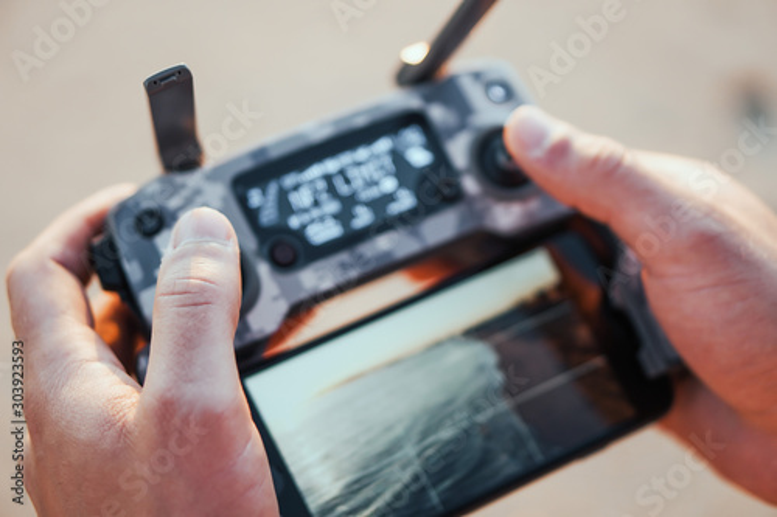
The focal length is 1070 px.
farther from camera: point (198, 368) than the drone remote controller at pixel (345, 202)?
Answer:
no
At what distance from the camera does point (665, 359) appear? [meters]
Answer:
0.389
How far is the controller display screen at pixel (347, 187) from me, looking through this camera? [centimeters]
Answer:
37.0
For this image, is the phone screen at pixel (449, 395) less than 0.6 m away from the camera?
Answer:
yes
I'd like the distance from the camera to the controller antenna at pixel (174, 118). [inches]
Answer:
14.0
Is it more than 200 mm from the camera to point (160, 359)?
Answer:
yes
